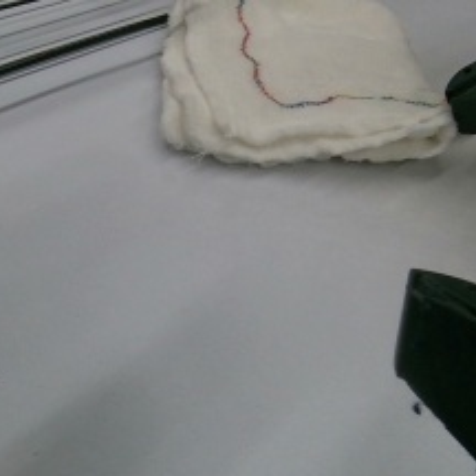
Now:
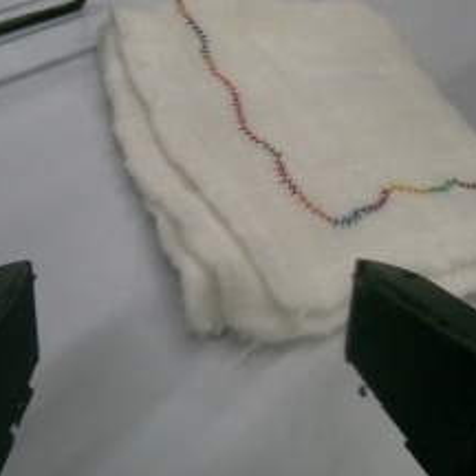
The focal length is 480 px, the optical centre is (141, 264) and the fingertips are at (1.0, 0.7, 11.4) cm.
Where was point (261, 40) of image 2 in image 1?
[285, 15]
